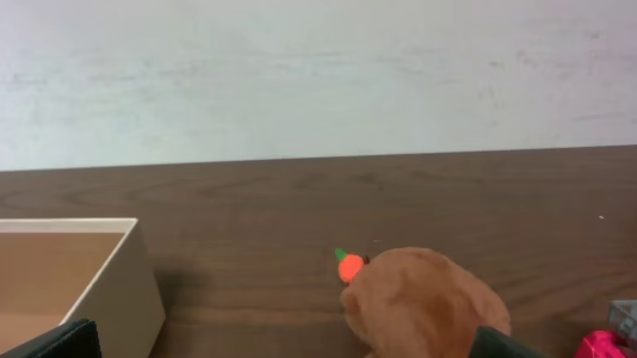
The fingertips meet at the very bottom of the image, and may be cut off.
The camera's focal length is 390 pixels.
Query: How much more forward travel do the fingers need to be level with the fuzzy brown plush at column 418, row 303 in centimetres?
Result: 11.8 cm.
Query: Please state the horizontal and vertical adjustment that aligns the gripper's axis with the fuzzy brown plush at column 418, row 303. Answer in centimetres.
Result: 8.4 cm right, 7.5 cm down.
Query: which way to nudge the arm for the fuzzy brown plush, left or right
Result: Right.
